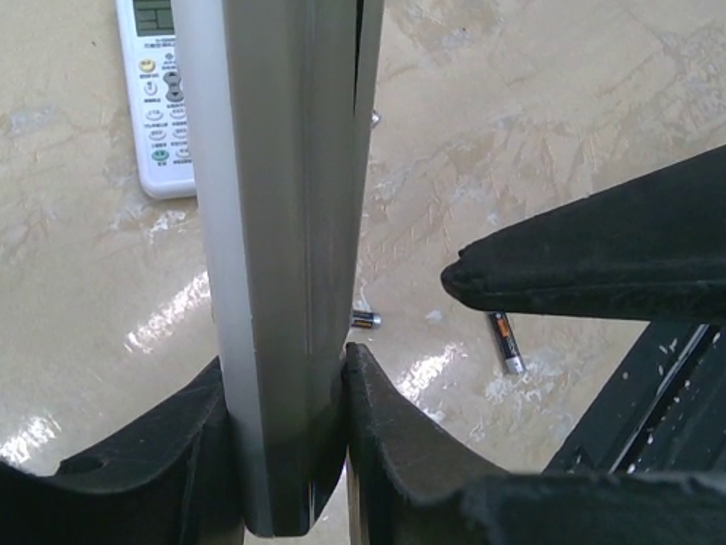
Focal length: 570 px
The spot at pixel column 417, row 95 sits 0.370 m from the camera.
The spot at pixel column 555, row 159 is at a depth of 0.391 m.
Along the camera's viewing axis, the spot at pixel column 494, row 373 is 0.343 m out.
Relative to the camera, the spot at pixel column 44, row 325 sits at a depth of 0.277 m.
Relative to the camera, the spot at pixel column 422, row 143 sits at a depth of 0.363 m.
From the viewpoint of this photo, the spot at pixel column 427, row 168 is 0.360 m away.
